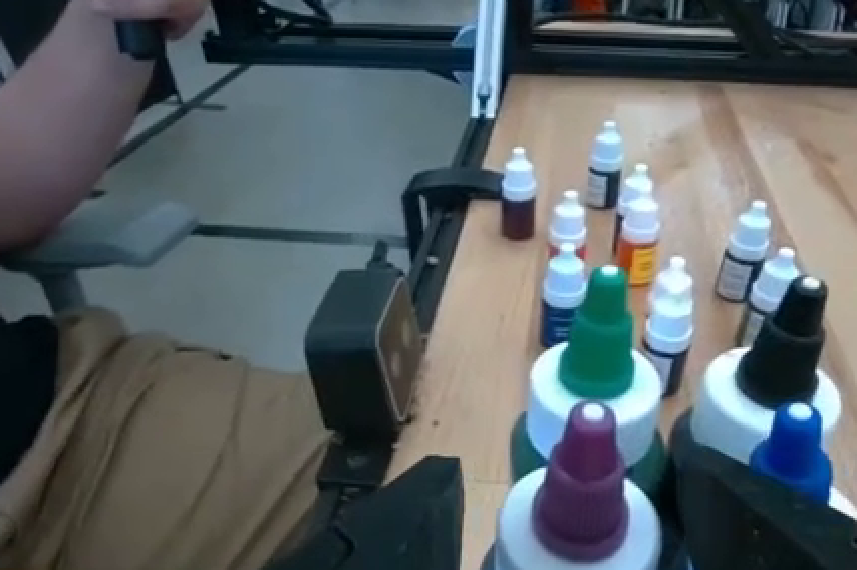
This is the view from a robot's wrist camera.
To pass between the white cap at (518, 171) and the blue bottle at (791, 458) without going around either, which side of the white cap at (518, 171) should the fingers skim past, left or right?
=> Right
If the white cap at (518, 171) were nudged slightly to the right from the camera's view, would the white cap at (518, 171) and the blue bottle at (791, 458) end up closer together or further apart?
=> Closer together
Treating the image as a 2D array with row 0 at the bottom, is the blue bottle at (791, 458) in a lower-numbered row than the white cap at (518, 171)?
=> Yes
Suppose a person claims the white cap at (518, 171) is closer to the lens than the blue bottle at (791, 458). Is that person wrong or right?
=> Wrong
